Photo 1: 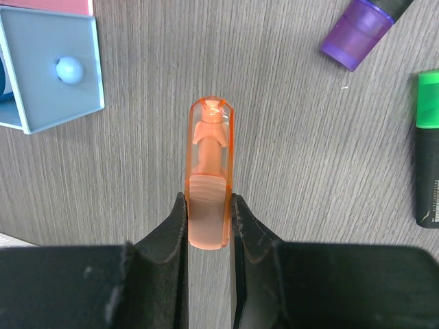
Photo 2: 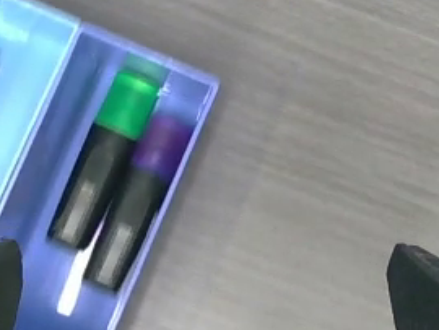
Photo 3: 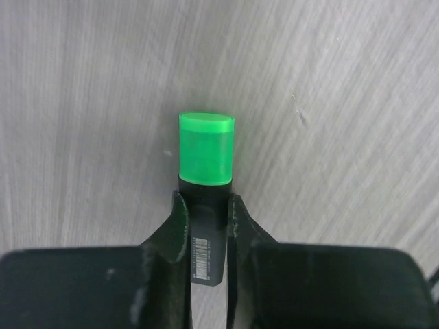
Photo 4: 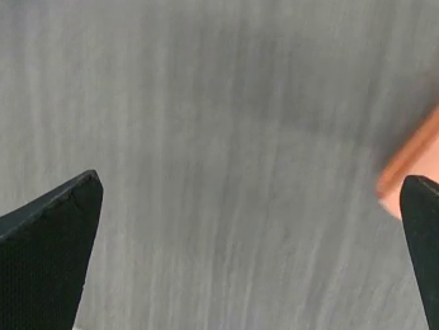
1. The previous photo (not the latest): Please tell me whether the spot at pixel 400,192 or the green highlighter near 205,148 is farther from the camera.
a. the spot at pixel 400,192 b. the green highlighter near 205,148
a
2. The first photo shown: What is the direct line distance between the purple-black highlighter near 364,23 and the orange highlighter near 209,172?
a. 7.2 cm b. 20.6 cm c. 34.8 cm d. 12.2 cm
d
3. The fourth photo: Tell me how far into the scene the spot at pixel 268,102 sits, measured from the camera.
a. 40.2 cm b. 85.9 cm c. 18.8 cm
c
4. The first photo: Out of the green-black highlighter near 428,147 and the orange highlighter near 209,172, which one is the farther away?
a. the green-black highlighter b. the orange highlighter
a
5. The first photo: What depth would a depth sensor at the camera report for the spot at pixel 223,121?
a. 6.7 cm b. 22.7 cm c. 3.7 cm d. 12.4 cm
d
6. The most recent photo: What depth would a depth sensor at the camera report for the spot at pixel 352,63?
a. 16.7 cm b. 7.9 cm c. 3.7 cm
a
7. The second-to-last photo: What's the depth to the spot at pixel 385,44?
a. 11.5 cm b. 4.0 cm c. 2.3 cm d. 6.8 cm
a
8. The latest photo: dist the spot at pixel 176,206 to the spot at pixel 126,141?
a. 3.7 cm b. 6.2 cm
a
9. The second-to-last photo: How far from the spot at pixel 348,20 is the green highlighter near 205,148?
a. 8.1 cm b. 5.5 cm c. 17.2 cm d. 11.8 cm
a
